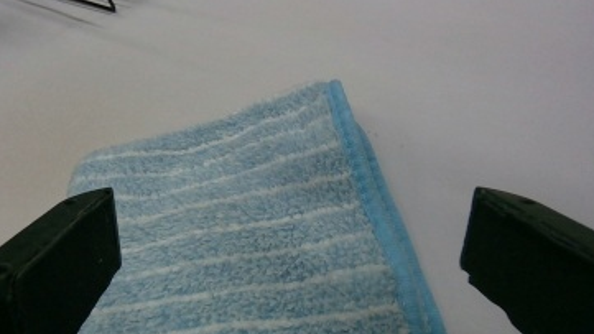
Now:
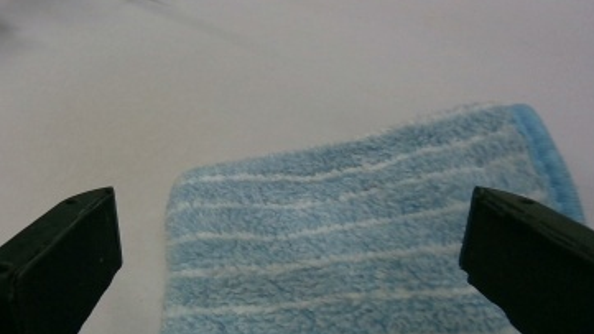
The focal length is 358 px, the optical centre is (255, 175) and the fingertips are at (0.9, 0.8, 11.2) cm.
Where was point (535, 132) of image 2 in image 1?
[337, 98]
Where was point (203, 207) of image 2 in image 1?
[96, 179]
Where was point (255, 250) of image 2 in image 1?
[132, 207]
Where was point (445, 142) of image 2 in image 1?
[281, 113]
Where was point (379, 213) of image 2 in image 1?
[229, 171]
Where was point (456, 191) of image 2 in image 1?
[281, 148]
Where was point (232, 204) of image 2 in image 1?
[119, 175]
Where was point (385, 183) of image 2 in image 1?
[235, 148]
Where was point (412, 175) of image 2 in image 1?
[253, 140]
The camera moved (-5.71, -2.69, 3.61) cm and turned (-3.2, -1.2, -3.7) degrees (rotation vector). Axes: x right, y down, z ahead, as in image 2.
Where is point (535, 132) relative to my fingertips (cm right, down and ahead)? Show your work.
In image 1: (337, 98)
Lens distortion: small
Without the rotation = (337, 98) rotated by (3.2, 1.2, 3.7) degrees = (352, 82)
Parallax in x = 352 − 535 = -183 px
Pixels from centre = 352 − 255 = 97 px
Depth = (focal length × move right − pixels from centre × move ahead) ÷ parallax = (358 × (-5.71) − 97 × 3.61) ÷ (-183) = (-2044.18 − 350.17) ÷ (-183) = -2394.35 ÷ (-183) = 13.1 cm
Right of the camera ≈ 10.4 cm
Down from the camera ≈ -1.6 cm
Offset = (right, down, depth) − fingertips = (10.4, -1.6, 13.1) − (0.9, 0.8, 11.2) = (9.5, -2.4, 1.9) cm
Between the fingers? no
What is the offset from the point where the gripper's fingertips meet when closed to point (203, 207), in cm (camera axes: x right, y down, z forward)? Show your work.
In image 1: (96, 179)
Lens distortion: small
Without the rotation = (96, 179) rotated by (3.2, 1.2, 3.7) degrees = (105, 149)
Parallax in x = 105 − 203 = -98 px
Pixels from centre = 105 − 255 = -150 px
Depth = (focal length × move right − pixels from centre × move ahead) ÷ parallax = (358 × (-5.71) − (-150) × 3.61) ÷ (-98) = (-2044.18 − (-541.5)) ÷ (-98) = -1502.68 ÷ (-98) = 15.3 cm
Right of the camera = (x − centre x) × depth ÷ focal length = (203 − 255) × 15.3 ÷ 358 = -2.2 cm
Down from the camera = (y − centre y) × depth ÷ focal length = (207 − 175) × 15.3 ÷ 358 = 1.4 cm
Offset = (right, down, depth) − fingertips = (-2.2, 1.4, 15.3) − (0.9, 0.8, 11.2) = (-3.1, 0.6, 4.1) cm
Between the fingers? no
